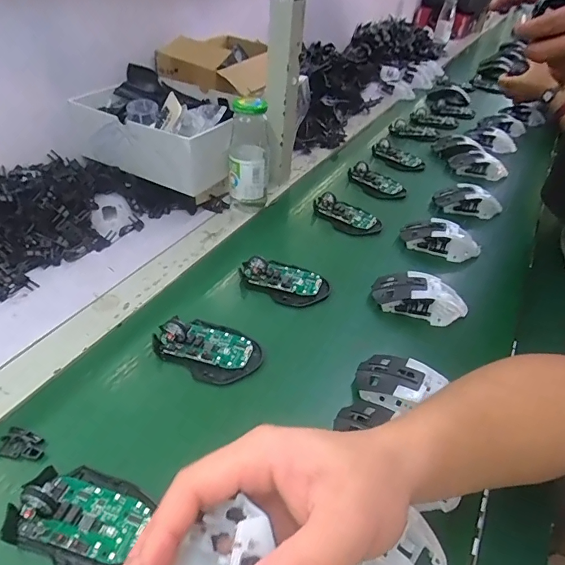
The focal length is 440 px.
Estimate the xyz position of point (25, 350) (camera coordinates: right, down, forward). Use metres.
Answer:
(-0.274, 0.072, 0.467)

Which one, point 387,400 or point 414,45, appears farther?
point 414,45

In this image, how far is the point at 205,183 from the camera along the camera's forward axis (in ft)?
2.171

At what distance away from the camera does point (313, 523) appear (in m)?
0.189

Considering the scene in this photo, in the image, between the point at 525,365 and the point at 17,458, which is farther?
the point at 17,458

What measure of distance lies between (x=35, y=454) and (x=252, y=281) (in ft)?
0.968

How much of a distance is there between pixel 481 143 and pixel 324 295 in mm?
599

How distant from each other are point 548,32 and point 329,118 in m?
0.583

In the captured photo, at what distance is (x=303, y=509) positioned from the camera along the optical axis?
7.97 inches

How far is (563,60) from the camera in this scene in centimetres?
47.5

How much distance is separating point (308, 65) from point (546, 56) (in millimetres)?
704

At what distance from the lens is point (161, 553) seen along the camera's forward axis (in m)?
0.191

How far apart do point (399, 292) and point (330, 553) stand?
38.8cm

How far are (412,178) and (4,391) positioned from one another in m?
0.720

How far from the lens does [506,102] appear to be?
1.078 metres

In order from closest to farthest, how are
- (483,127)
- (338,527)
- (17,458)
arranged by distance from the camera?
(338,527)
(17,458)
(483,127)

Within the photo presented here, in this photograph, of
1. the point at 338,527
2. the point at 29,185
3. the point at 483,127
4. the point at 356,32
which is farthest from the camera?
the point at 356,32

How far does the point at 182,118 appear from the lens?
1.970 ft

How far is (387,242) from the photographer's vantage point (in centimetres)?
65.6

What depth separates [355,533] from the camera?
7.16 inches

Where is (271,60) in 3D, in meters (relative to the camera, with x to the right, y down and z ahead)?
(-0.016, -0.325, 0.639)

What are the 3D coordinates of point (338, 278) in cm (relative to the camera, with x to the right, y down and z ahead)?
(8.8, -0.6, 68.7)
